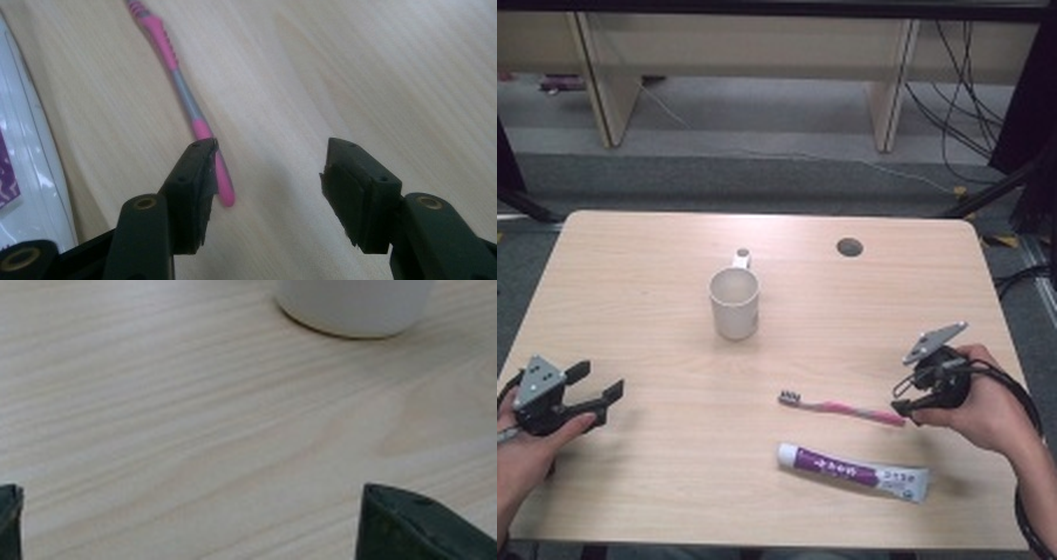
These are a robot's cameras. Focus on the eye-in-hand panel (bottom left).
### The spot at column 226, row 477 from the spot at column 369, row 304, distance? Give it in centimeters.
roughly 11.5 centimeters

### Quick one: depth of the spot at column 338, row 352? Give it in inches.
Its depth is about 10.6 inches.

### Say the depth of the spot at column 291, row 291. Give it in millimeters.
272 millimeters or so.

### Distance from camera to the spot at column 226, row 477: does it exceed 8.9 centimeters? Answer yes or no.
yes

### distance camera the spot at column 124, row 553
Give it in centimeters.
That's 15.5 centimeters.

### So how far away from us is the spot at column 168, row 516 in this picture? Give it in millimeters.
Estimated at 170 millimeters.

